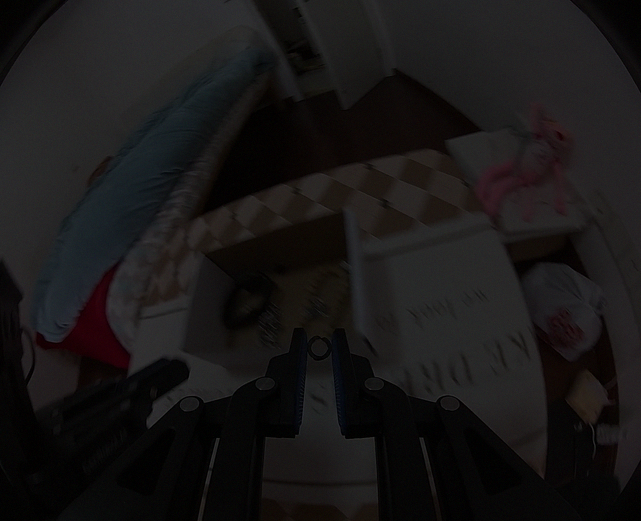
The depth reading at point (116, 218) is 0.42 m.
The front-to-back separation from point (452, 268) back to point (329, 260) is 0.05 m.
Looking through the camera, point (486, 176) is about 0.53 m away.
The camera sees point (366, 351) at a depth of 0.21 m.
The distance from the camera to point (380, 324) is 0.23 m.
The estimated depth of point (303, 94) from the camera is 1.86 m.
